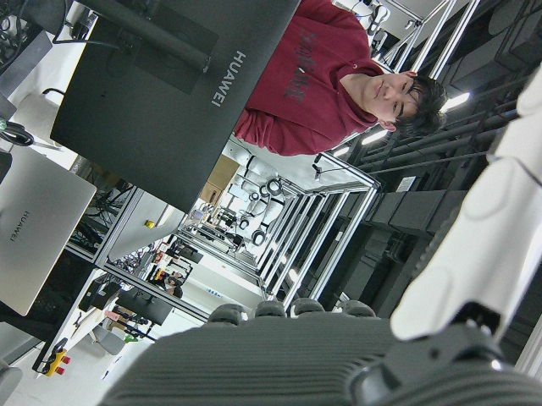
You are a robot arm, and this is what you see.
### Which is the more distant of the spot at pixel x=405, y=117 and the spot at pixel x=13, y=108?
spot at pixel x=405, y=117

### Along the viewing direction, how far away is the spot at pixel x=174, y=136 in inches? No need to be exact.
29

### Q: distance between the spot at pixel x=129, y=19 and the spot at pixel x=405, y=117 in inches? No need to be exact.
38

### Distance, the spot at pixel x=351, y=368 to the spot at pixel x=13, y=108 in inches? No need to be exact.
34

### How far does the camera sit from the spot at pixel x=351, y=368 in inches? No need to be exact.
4

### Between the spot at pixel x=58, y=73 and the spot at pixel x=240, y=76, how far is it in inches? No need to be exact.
18

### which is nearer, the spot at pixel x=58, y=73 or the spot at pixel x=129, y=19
spot at pixel x=129, y=19

